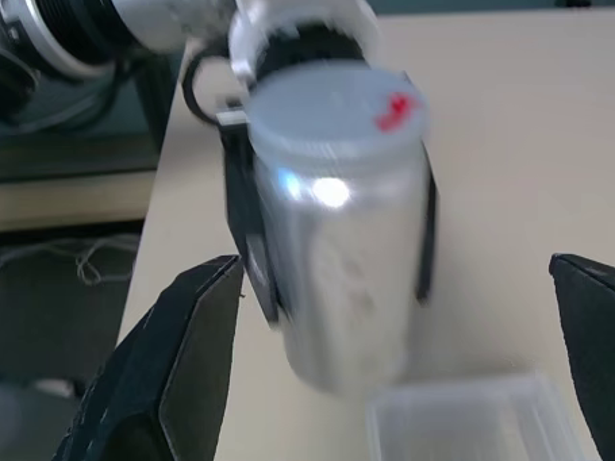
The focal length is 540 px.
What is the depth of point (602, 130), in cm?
53.6
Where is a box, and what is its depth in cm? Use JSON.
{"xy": [481, 427], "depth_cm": 30.6}
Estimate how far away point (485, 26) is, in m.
0.737
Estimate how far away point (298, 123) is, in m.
0.144
